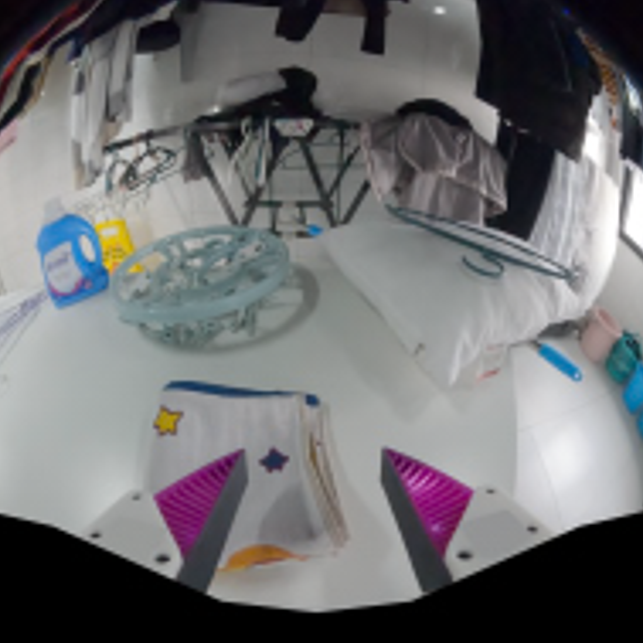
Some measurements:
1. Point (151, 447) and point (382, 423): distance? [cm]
25.8 cm.
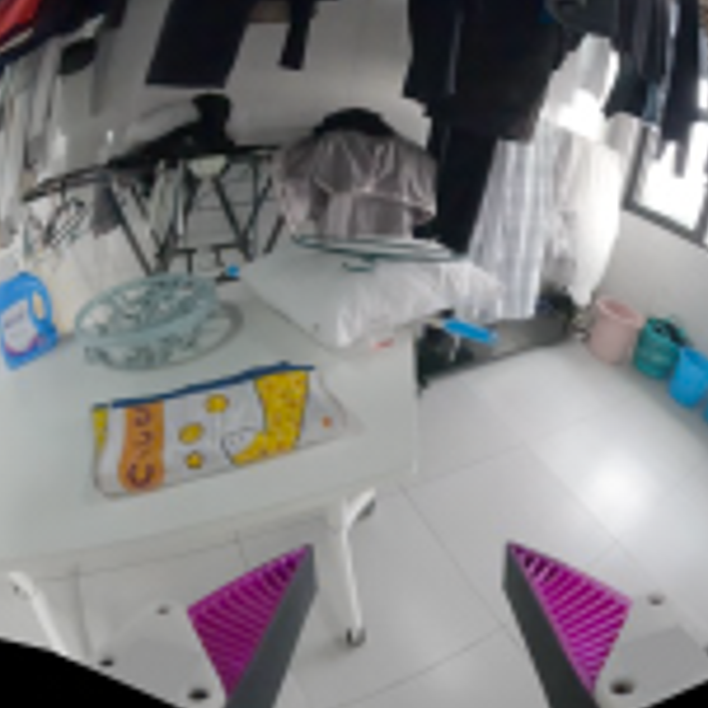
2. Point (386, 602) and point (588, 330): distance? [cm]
265.1 cm.
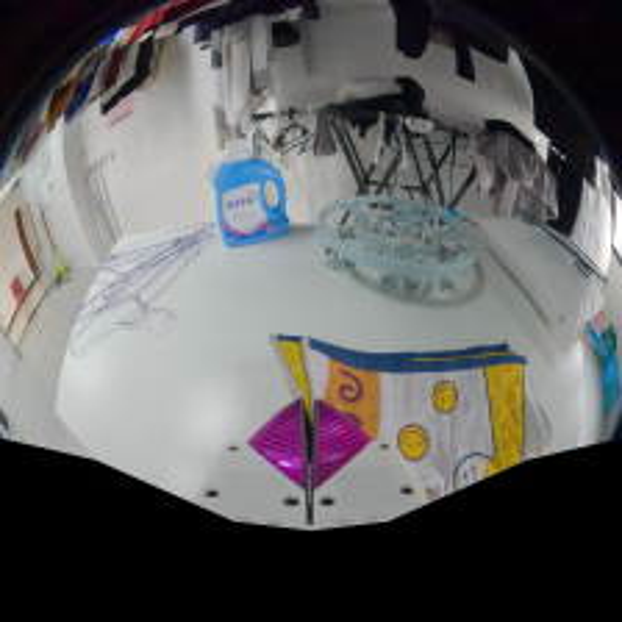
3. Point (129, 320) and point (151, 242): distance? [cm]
33.0 cm.
